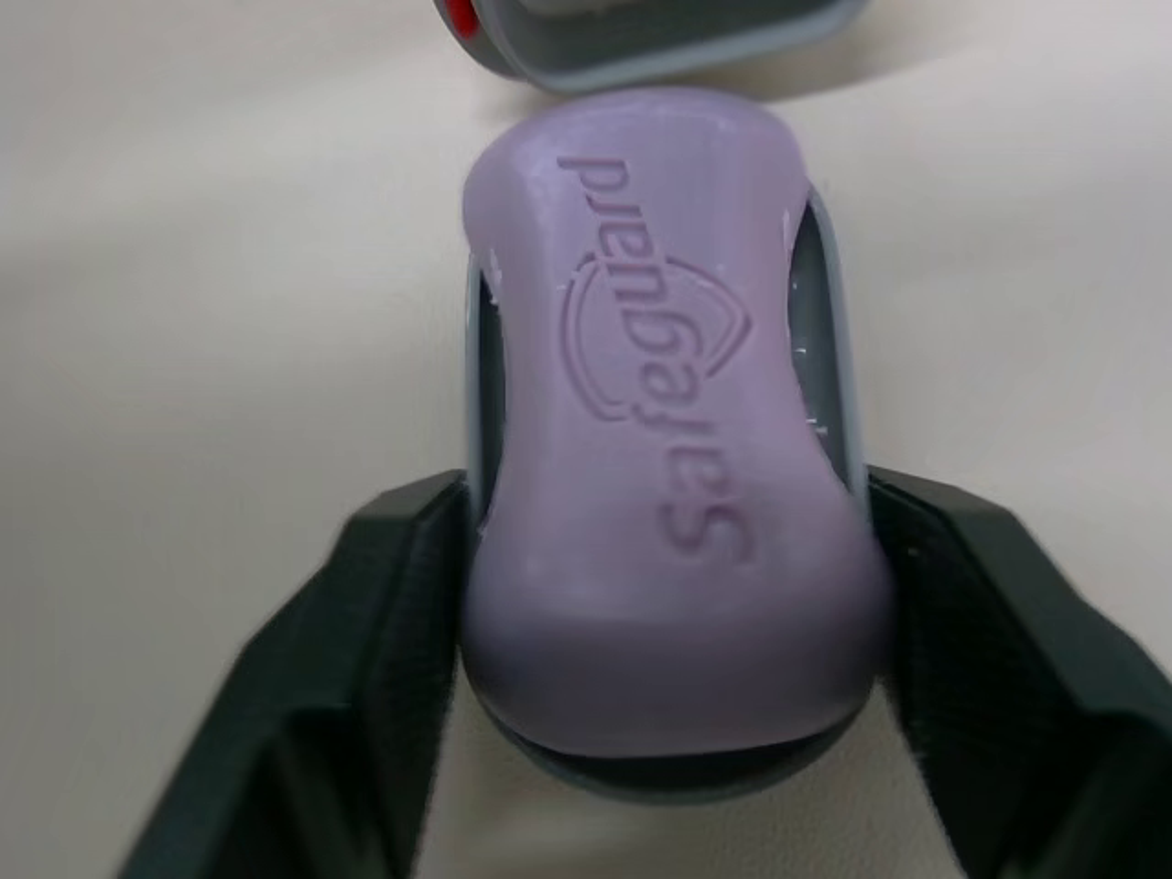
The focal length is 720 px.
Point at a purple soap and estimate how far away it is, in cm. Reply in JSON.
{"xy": [682, 590], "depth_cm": 7.2}
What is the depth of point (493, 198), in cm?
9.6
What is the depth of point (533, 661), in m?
0.074
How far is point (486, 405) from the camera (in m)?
0.097
